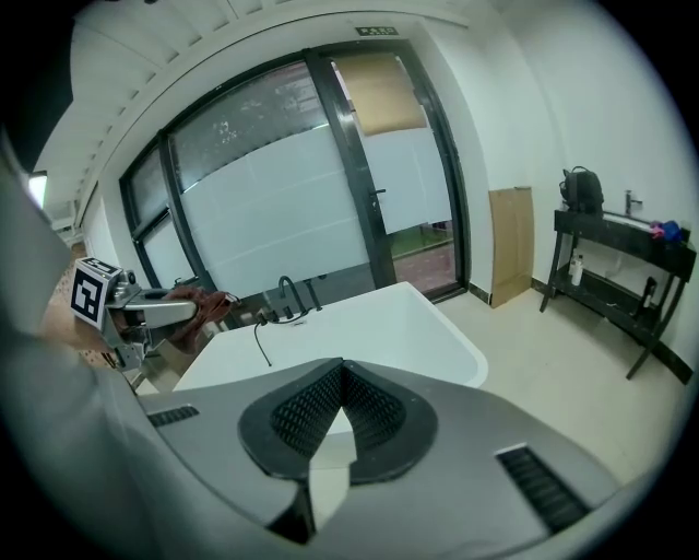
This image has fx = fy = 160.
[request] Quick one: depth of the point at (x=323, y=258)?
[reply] 1358 millimetres
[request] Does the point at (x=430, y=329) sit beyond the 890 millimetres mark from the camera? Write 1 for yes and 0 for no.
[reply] 0
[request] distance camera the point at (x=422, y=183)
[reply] 1138 millimetres
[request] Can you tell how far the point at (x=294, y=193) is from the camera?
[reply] 1158 millimetres
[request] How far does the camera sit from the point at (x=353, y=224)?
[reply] 1269 millimetres
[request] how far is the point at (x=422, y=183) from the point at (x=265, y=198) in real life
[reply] 1246 millimetres
